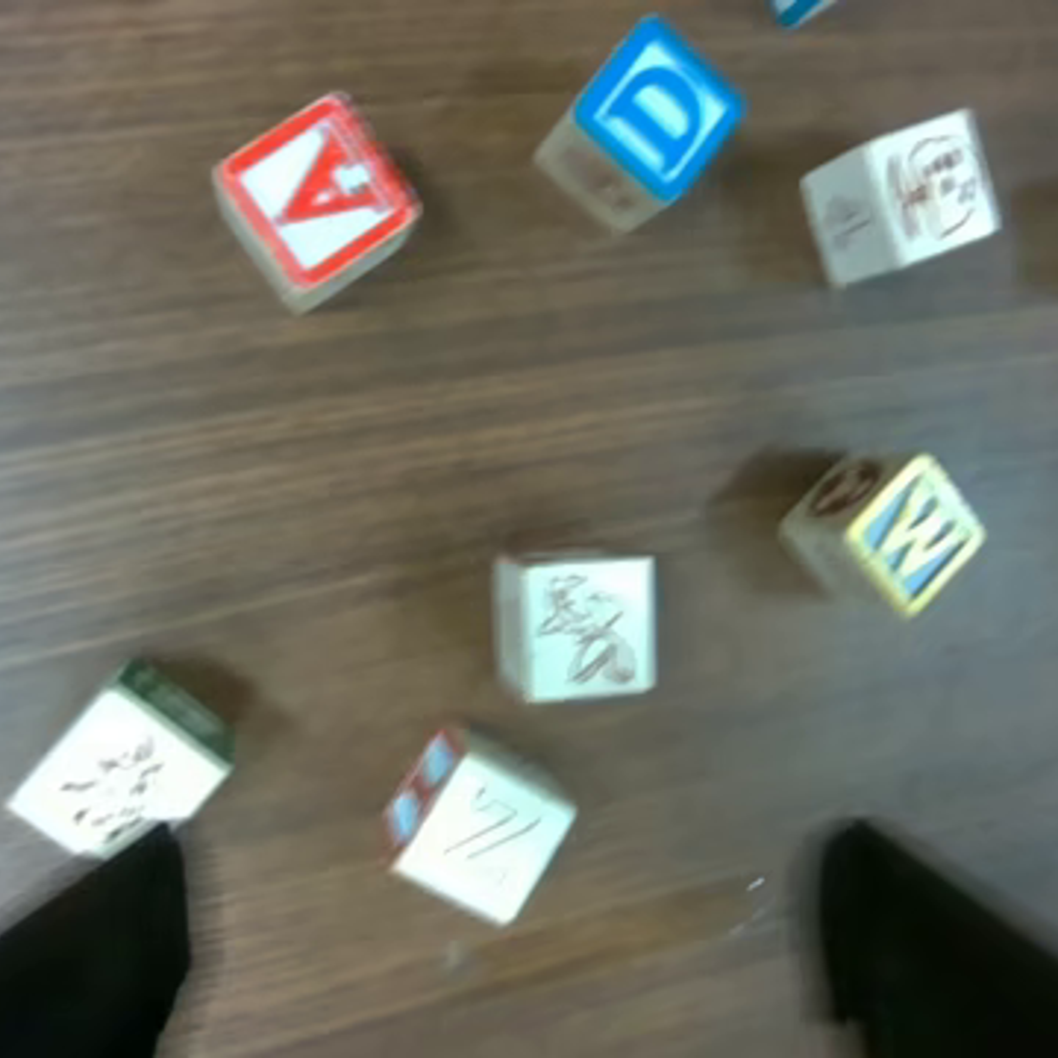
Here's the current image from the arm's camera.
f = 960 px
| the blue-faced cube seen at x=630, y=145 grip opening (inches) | 1.6 |
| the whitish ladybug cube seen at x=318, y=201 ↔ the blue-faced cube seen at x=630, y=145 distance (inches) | 2.6 |
